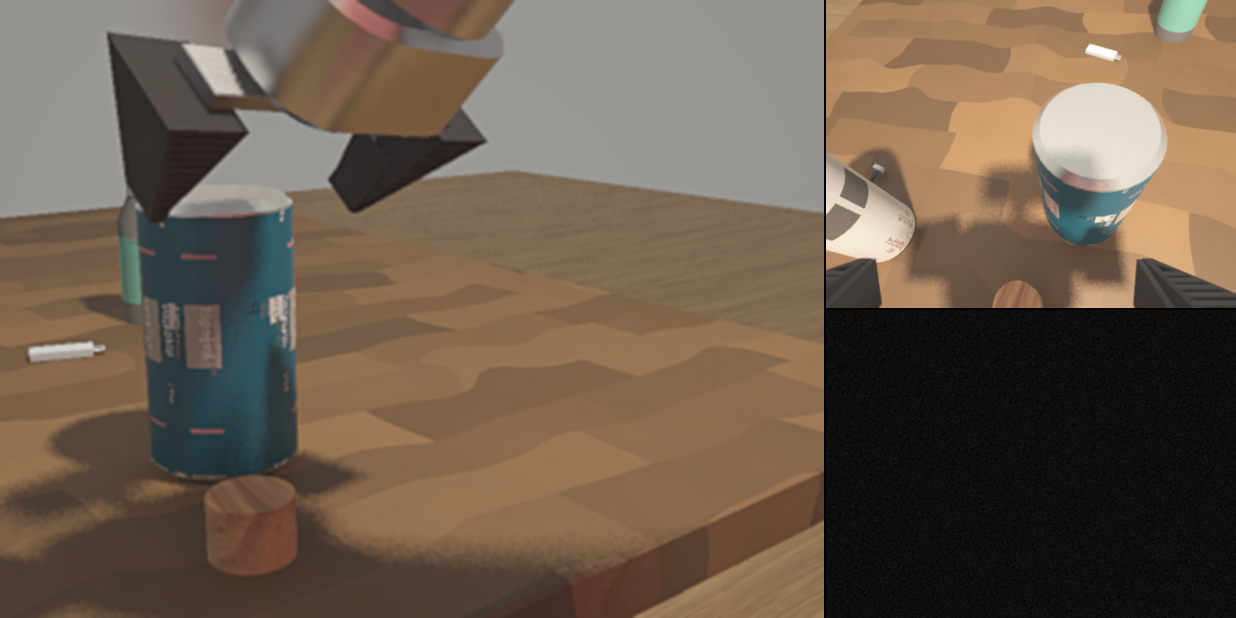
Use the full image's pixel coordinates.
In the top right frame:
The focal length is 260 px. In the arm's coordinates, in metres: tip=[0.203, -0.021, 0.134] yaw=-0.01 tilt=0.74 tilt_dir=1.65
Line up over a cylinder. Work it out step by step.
Cylinder: pixel (1018, 296)
Spot straight below the gripper: (1034, 296)
Gap right in the picture ≈ -0.011 m
Gap up in the picture ≈ 0.000 m
Picture right, in the arm's axes = (cos(yaw), sin(yaw)) = (cos(-0.01), sin(-0.01)) = (1.000, -0.010)
Picture up, in the arm's axes = (-sin(yaw), cos(yaw)) = (0.010, 1.000)
Move = gap right * picture right + gap up * picture up = -0.011 * (1.000, -0.010) + 0.000 * (0.010, 1.000) = (-0.011, 0.000) m
New position = tip + move = (0.203, -0.021) + (-0.011, 0.000) = (0.192, -0.021) m
Distance to move = sqrt((-0.011)^2 + 0.000^2) = 0.011 m
Already lined up (within 0.02 m)? 0.011 < 0.02, so yes
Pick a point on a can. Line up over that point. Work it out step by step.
Can: pixel (1095, 158)
Spot straight below the gripper: (1034, 296)
Gap right in the picture ≈ 0.037 m
Gap up in the picture ≈ 0.051 m
Picture right, in the arm's axes = (cos(yaw), sin(yaw)) = (cos(-0.01), sin(-0.01)) = (1.000, -0.010)
Picture up, in the arm's axes = (-sin(yaw), cos(yaw)) = (0.010, 1.000)
Move = gap right * picture right + gap up * picture up = 0.037 * (1.000, -0.010) + 0.051 * (0.010, 1.000) = (0.038, 0.051) m
New position = tip + move = (0.203, -0.021) + (0.038, 0.051) = (0.241, 0.030) m
Distance to move = sqrt(0.038^2 + 0.051^2) = 0.064 m
Already lined up (within 0.02 m)? 0.064 >= 0.02, so no
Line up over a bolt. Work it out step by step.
Bolt: pixel (877, 171)
Spot straight below the gripper: (1034, 296)
Gap right in the picture ≈ -0.160 m
Gap up in the picture ≈ 0.111 m
Picture right, in the arm's axes = (cos(yaw), sin(yaw)) = (cos(-0.01), sin(-0.01)) = (1.000, -0.010)
Picture up, in the arm's axes = (-sin(yaw), cos(yaw)) = (0.010, 1.000)
Move = gap right * picture right + gap up * picture up = -0.160 * (1.000, -0.010) + 0.111 * (0.010, 1.000) = (-0.159, 0.113) m
New position = tip + move = (0.203, -0.021) + (-0.159, 0.113) = (0.044, 0.092) m
Distance to move = sqrt((-0.159)^2 + 0.113^2) = 0.195 m
Already lined up (within 0.02 m)? 0.195 >= 0.02, so no
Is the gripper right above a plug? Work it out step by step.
Plug: pixel (1102, 53)
Spot straight below the gripper: (1034, 296)
Gap right in the picture ≈ 0.084 m
Gap up in the picture ≈ 0.262 m
Picture right, in the arm's axes = (cos(yaw), sin(yaw)) = (cos(-0.01), sin(-0.01)) = (1.000, -0.010)
Picture up, in the arm's axes = (-sin(yaw), cos(yaw)) = (0.010, 1.000)
Move = gap right * picture right + gap up * picture up = 0.084 * (1.000, -0.010) + 0.262 * (0.010, 1.000) = (0.087, 0.261) m
New position = tip + move = (0.203, -0.021) + (0.087, 0.261) = (0.290, 0.240) m
Distance to move = sqrt(0.087^2 + 0.261^2) = 0.275 m
Lined up (within 0.02 m)? 0.275 >= 0.02, so no
